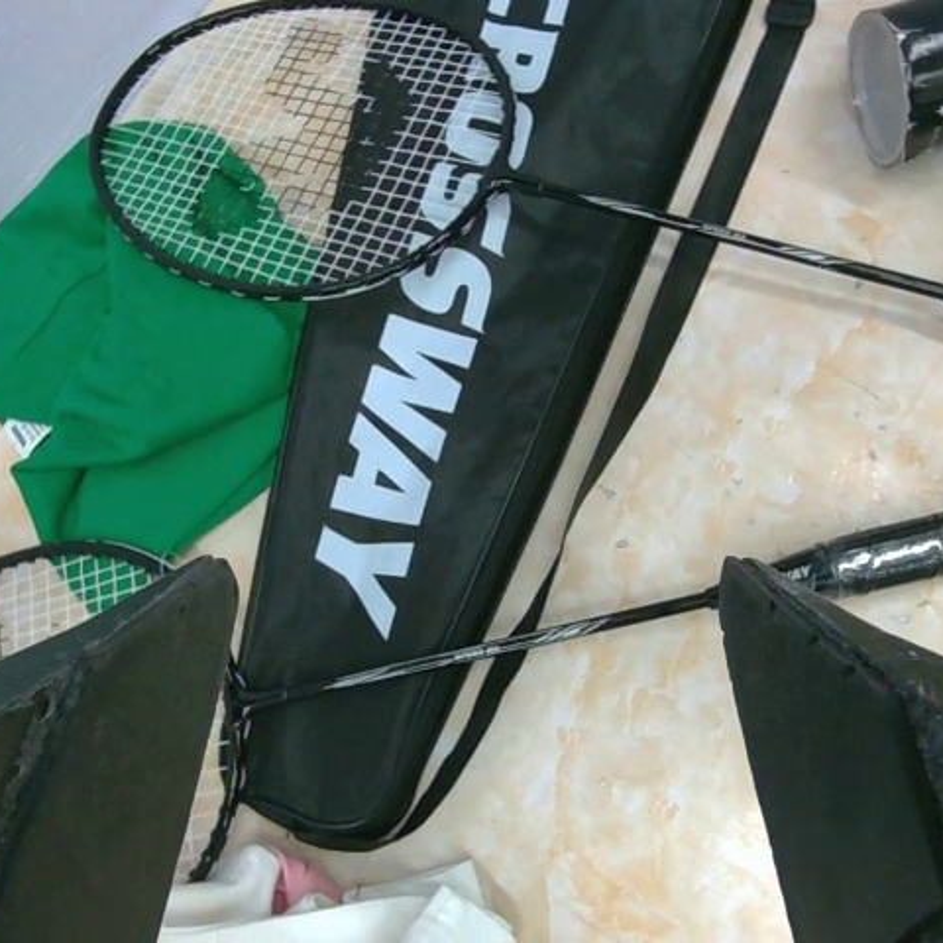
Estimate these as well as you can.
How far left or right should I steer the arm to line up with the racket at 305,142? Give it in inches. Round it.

Left 4 in.

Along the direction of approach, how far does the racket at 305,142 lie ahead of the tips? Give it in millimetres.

364 mm.

